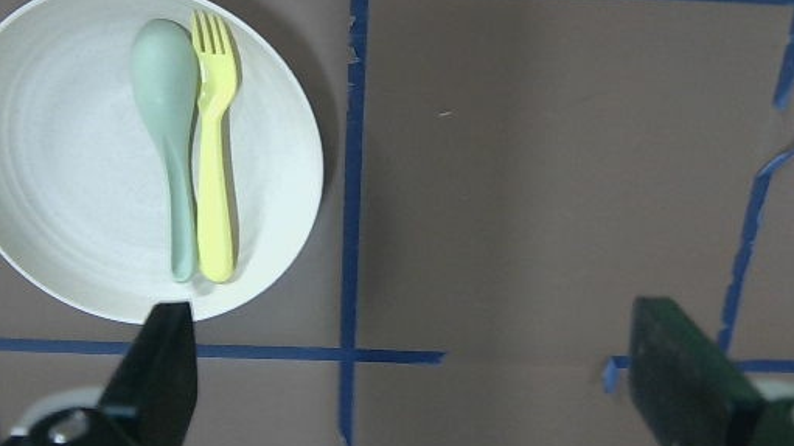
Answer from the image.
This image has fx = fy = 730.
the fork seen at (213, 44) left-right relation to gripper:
Left
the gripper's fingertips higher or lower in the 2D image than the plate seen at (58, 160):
Lower
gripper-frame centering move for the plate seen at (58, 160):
Left by 0.192 meters, down by 0.026 meters
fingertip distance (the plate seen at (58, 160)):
0.323 meters
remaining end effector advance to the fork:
0.244 meters
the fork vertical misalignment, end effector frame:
Up by 0.042 meters
